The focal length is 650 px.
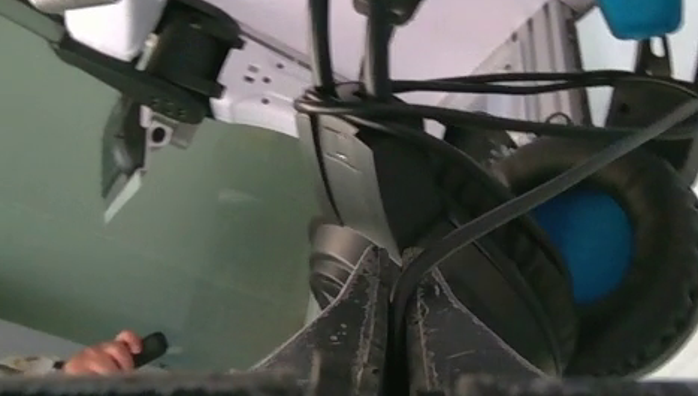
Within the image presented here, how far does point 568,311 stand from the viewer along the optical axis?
210 millimetres

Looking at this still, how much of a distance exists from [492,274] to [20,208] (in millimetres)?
1754

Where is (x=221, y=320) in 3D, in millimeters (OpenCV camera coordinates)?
(-393, 382, 2068)

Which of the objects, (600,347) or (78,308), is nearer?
(600,347)

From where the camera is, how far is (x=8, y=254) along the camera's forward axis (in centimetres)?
186.7

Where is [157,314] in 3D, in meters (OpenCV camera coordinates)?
(-0.589, 0.360, 2.063)

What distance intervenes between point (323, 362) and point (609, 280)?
0.183 m

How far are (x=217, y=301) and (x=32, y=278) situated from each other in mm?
534

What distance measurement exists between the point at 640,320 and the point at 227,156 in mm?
1378

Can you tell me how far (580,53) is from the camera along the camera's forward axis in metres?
0.706

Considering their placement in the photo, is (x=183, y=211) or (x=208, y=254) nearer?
(x=183, y=211)

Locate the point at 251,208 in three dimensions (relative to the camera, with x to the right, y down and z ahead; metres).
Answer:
(-0.245, 0.025, 1.678)

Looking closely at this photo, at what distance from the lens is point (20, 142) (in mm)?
1535

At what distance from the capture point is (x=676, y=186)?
23.7 centimetres

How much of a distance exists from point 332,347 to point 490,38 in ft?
2.707

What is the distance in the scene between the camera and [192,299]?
198.8 cm

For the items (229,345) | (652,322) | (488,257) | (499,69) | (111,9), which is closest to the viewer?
(488,257)

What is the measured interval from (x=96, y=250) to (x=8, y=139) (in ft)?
1.366

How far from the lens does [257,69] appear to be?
1.820 feet

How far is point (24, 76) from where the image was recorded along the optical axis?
139.1 cm

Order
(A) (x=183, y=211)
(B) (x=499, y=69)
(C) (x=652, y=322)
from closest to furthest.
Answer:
(C) (x=652, y=322)
(B) (x=499, y=69)
(A) (x=183, y=211)

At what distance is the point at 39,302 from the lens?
2049 millimetres

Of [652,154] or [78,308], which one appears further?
[78,308]
